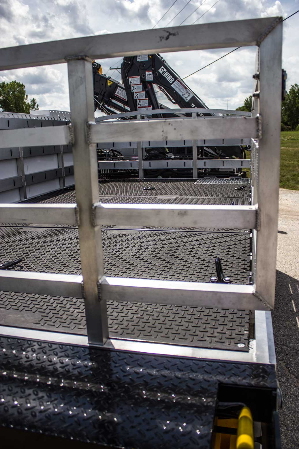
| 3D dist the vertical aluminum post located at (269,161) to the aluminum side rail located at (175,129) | 23 cm |
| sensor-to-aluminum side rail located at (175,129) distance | 140 cm |
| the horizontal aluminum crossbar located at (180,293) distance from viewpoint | 150 cm |
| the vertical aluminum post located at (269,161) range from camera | 137 cm |
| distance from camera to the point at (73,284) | 156 cm |
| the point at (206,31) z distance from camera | 137 cm |
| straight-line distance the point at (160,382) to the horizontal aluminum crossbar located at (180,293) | 23 cm |
